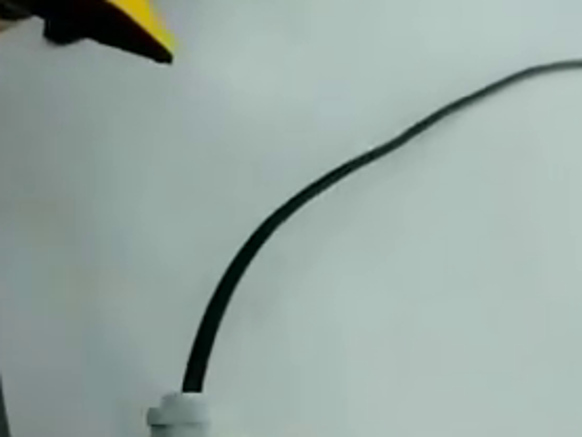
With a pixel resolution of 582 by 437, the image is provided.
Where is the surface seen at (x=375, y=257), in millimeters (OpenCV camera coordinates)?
(46, 20, 239)

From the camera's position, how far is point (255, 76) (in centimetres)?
32.1

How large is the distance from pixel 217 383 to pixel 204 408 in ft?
0.290

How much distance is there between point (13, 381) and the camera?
0.191m

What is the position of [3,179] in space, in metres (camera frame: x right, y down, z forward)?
(-0.202, -0.031, 0.268)

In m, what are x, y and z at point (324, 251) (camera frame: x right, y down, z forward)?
(0.018, 0.017, 0.240)

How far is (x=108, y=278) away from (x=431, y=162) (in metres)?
0.209

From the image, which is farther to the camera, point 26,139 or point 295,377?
point 26,139

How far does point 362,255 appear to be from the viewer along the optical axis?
0.239 metres

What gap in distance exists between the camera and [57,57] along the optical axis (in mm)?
349

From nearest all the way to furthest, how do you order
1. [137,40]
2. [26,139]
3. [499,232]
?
[137,40]
[499,232]
[26,139]

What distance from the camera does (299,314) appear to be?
220mm

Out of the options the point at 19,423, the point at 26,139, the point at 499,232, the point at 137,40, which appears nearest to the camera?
the point at 137,40

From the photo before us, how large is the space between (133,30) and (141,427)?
6.96 inches

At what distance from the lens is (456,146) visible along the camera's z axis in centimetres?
28.6

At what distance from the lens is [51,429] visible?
0.586ft

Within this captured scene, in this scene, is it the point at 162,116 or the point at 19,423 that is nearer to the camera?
the point at 19,423

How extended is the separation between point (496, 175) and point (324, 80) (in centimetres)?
13.9

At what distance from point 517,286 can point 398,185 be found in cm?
9.4

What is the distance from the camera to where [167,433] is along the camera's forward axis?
10.8cm

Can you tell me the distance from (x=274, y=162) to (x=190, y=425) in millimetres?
188

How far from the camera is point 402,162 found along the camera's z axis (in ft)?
0.905

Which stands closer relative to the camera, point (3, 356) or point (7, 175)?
point (3, 356)
